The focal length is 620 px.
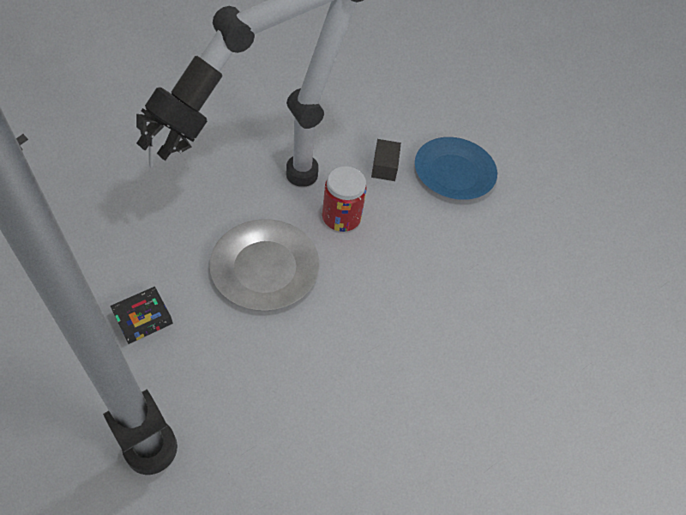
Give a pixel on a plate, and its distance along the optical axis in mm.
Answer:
(264, 264), 1185 mm

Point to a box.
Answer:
(141, 315)

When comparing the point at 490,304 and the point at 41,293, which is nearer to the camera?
the point at 41,293

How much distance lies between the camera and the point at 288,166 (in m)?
1.290

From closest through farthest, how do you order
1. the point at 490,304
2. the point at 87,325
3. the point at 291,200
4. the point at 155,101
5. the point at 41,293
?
1. the point at 41,293
2. the point at 87,325
3. the point at 155,101
4. the point at 490,304
5. the point at 291,200

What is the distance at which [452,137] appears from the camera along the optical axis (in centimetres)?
140.1

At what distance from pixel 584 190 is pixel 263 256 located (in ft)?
2.375

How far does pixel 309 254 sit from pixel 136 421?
1.575 feet

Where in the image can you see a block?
(386,160)

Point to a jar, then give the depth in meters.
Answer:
(344,198), 1.163 meters

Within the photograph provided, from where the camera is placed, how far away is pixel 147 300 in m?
1.092

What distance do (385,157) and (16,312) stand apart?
0.766 m

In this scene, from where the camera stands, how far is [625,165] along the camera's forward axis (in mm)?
1428

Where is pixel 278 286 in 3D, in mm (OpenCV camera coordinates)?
(-121, 54, 1161)

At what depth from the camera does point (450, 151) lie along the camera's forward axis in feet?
4.574

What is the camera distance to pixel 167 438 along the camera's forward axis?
3.133 feet

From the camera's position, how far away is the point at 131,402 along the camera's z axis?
0.798 metres

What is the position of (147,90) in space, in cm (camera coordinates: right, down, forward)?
(-45.2, -38.5, 142.9)

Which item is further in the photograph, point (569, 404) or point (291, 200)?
point (291, 200)

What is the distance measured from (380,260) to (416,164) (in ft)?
0.847

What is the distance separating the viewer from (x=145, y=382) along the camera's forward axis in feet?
3.406
